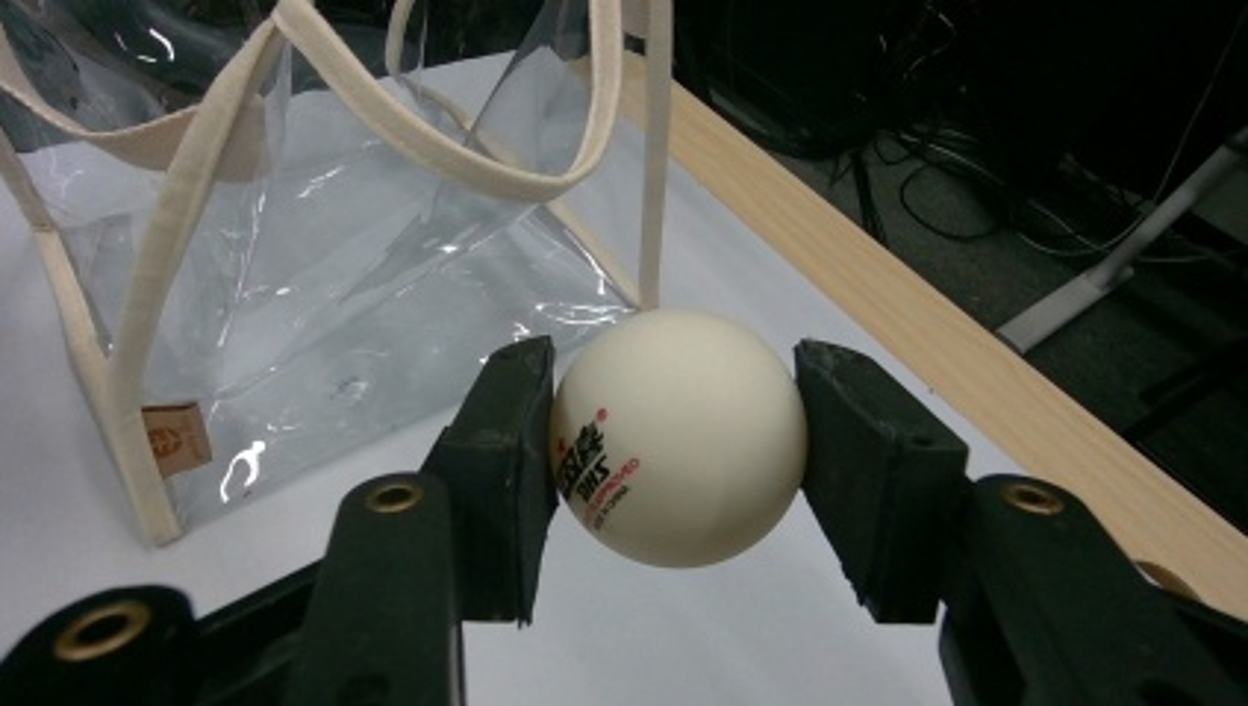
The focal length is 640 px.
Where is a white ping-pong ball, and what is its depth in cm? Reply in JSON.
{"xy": [704, 445], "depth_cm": 7.5}
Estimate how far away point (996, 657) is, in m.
0.06
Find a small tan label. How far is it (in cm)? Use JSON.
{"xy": [175, 419], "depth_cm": 23.3}
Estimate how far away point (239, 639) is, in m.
0.06
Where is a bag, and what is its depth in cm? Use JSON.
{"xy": [304, 236], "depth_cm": 35.8}
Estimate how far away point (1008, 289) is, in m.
1.40
